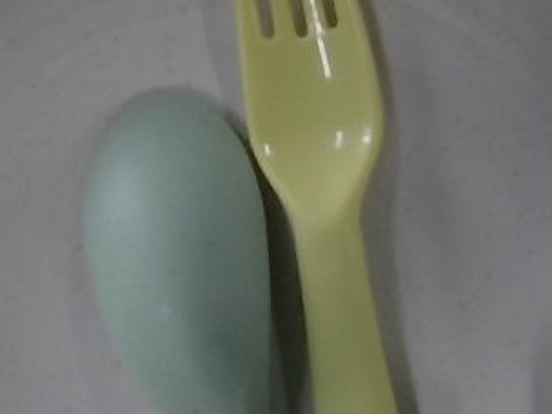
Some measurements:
1. From where this photo was taken, how far away is the fork @ <333, 289> in inches? A rough figure will do. Reply in plain English.
6 inches or so.
2. Check: the pale grey-green spoon @ <177, 244> nearer than 3 inches to camera? Reply YES or NO.
NO
3. For this image, determine the depth of the spot at pixel <542, 124>. (in inches) A rough figure will do. Reply in plain English.
6 inches or so.
4. The spot at pixel <400, 175> — depth in inches? A rough figure will do. Reply in plain English.
Its depth is about 6 inches.
5. Along the viewing direction, how far away is the spot at pixel <496, 347> in inches? A rough figure will do. Reply in plain English.
Looks like 6 inches.
6. Straight-line distance, the spot at pixel <180, 69> to the spot at pixel <400, 175> in inches? A rough figure will do. Reply in plain English.
It's about 2 inches.
